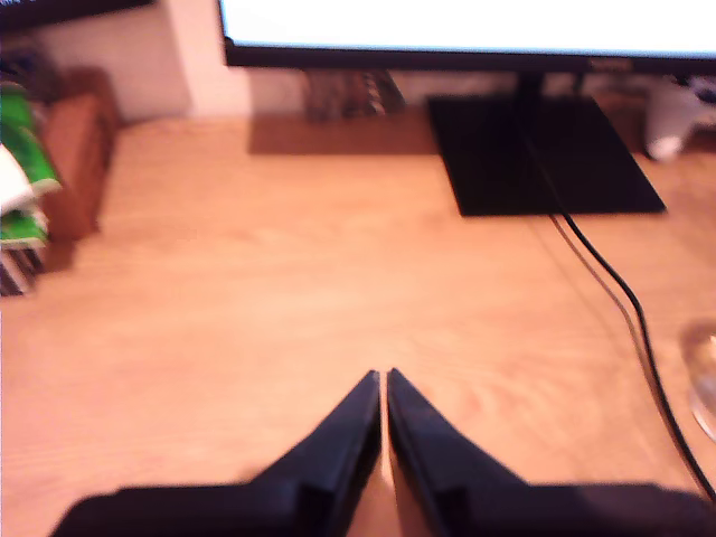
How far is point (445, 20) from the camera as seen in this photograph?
343 millimetres

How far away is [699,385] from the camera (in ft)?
1.109

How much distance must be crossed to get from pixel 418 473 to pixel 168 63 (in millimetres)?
473

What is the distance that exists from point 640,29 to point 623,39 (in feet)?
0.039

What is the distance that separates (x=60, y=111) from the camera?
396 millimetres

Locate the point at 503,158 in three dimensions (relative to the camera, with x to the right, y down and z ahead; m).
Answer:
(0.125, -0.114, 0.478)

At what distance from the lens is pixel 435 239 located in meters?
0.408

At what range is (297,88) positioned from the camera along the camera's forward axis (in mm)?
494

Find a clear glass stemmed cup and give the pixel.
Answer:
(705,375)

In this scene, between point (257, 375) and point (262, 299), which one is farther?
point (262, 299)

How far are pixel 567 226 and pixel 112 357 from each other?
36.0 cm

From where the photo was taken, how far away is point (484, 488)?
59mm

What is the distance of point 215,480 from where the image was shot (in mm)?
273

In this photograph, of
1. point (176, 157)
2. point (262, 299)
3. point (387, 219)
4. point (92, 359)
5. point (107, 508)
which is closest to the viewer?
point (107, 508)

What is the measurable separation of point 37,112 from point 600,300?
1.470ft

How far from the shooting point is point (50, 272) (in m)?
0.357

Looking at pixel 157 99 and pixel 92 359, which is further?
pixel 157 99

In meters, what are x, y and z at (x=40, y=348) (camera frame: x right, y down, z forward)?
(-0.206, 0.043, 0.317)
